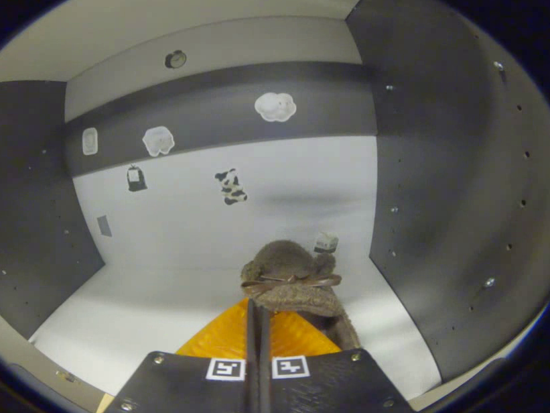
<question>For this image, determine the depth of the point at (x=275, y=90). Answer in centimetres.</question>
<answer>22.7 centimeters.</answer>
<question>hey which is further back, the point at (x=120, y=214) or the point at (x=201, y=71)</question>
<answer>The point at (x=120, y=214).</answer>
<question>The point at (x=388, y=148) — depth, in centimetres?</question>
<answer>22.1 centimeters.</answer>
<question>Which object lies further away from the lens, the point at (x=201, y=74) or the point at (x=252, y=287)?</question>
<answer>The point at (x=201, y=74).</answer>
<question>Can you tell how far the point at (x=319, y=202) is from the camera, in centimetres?</question>
<answer>27.9 centimeters.</answer>
<question>How far is the point at (x=120, y=214) away from the point at (x=275, y=90), in centimetres?</question>
<answer>30.7 centimeters.</answer>
